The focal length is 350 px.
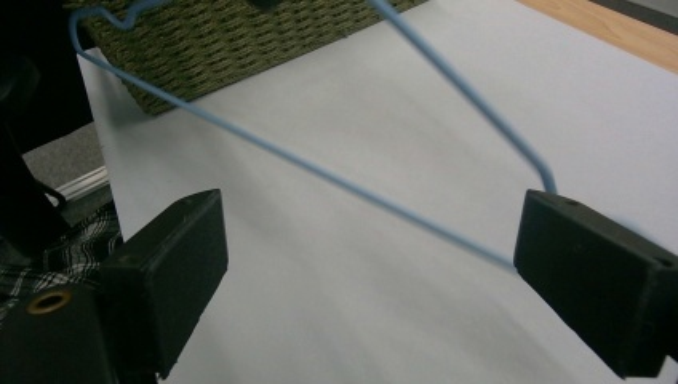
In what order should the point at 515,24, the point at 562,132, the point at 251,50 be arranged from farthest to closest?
the point at 515,24
the point at 251,50
the point at 562,132

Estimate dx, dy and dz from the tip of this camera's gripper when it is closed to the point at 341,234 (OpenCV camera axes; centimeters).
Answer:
(-0.7, 2.6, 15.4)

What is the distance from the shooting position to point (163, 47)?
326 millimetres

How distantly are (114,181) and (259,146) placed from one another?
0.453 feet

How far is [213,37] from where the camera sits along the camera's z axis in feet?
1.118

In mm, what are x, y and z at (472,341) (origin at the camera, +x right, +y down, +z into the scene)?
(83, 93, 215)

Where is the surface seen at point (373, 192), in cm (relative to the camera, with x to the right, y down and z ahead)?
(2.9, 0.1, 28.5)

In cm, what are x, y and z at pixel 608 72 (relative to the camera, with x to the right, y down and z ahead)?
(26.2, -11.5, 33.5)

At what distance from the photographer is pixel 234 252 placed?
26.7cm

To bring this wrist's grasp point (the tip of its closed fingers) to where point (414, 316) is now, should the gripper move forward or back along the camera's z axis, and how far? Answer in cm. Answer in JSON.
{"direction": "forward", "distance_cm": 11.4}

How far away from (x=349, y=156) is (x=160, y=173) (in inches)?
6.86

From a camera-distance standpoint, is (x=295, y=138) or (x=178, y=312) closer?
(x=178, y=312)

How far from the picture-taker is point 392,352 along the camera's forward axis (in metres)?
0.216

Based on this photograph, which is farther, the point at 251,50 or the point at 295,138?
the point at 251,50

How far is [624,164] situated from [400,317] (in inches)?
8.64

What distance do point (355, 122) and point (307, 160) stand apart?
6.2 cm

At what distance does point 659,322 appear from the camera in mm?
64

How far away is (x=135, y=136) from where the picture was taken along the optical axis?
35.0cm

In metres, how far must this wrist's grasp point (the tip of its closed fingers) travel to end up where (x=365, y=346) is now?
0.141

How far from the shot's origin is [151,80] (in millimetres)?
339

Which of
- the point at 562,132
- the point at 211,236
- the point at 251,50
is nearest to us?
the point at 211,236

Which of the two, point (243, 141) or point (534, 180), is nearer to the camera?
point (534, 180)

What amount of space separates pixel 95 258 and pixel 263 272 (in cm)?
21.9

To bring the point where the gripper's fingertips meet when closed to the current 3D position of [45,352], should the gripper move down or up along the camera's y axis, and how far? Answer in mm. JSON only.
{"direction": "down", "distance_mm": 16}

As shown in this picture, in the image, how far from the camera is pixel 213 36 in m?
0.340

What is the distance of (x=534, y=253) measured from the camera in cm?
9.1

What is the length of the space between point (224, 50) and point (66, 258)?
0.887ft
